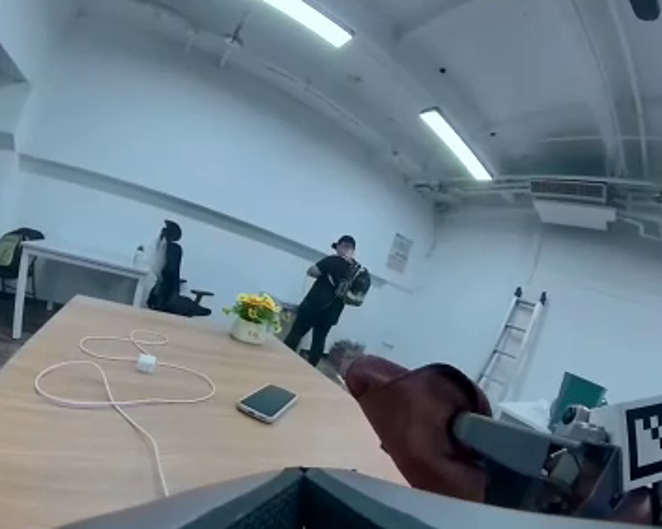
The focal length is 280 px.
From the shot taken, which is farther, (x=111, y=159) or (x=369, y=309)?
(x=369, y=309)

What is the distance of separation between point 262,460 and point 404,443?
0.815 ft

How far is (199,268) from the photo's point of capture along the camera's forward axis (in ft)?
9.825

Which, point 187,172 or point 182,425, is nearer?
point 182,425

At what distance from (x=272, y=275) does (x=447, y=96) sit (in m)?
2.850

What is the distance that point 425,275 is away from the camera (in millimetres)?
4754

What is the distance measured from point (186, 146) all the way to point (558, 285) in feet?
14.923

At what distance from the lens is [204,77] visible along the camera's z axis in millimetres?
2710

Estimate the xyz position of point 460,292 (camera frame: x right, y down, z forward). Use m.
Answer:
(1.965, 0.366, 4.136)

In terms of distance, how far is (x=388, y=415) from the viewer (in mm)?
217

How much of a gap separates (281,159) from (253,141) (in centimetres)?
38.8

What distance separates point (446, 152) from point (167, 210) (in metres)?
3.498

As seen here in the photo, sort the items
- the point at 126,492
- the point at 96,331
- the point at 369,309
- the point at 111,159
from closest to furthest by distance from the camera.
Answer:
1. the point at 126,492
2. the point at 96,331
3. the point at 111,159
4. the point at 369,309

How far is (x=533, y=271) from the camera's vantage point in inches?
135.05

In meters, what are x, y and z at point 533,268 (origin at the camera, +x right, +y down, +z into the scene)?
(2.693, -0.059, 3.443)

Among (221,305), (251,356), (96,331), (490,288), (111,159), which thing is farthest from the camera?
(490,288)

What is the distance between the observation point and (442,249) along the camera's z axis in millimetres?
4700

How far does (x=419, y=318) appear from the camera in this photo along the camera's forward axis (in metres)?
4.491

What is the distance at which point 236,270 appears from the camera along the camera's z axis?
3.243 m

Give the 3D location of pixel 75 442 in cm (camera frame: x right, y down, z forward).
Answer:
(-30.7, 19.7, 21.4)

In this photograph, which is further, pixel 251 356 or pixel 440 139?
pixel 440 139

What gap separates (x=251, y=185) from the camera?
317.1cm

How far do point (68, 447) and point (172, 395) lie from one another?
8.73 inches
